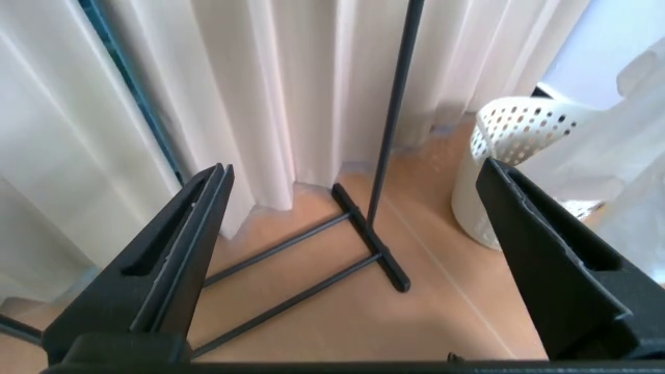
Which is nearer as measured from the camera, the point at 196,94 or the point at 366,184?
the point at 196,94

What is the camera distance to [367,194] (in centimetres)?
115.9

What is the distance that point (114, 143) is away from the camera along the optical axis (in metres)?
0.646

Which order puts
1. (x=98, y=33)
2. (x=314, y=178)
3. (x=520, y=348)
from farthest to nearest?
(x=314, y=178), (x=520, y=348), (x=98, y=33)

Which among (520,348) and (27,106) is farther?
(520,348)

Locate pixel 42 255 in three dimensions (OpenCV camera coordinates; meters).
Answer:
(-0.659, 0.159, 0.780)

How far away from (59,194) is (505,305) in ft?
3.597

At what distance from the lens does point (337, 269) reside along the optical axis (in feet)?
3.276

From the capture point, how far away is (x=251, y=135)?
2.685ft

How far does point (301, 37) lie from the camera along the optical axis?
2.349ft

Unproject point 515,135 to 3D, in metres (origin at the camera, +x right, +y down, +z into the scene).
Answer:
(0.601, -0.162, 1.078)

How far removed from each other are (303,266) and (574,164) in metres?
0.706

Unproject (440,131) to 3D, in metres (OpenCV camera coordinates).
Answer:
(0.440, -0.216, 1.331)

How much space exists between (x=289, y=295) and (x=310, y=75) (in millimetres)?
589

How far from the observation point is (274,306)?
0.930 meters

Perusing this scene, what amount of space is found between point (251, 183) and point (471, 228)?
669mm

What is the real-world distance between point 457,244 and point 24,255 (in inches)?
43.89

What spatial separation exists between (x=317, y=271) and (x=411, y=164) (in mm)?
533

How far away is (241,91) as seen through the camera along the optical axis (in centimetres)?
71.1

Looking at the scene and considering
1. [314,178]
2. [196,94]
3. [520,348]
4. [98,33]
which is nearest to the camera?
[98,33]

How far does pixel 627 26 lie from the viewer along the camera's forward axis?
1.063 metres

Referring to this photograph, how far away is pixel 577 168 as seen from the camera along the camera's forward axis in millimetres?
590

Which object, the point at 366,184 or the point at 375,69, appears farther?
the point at 366,184
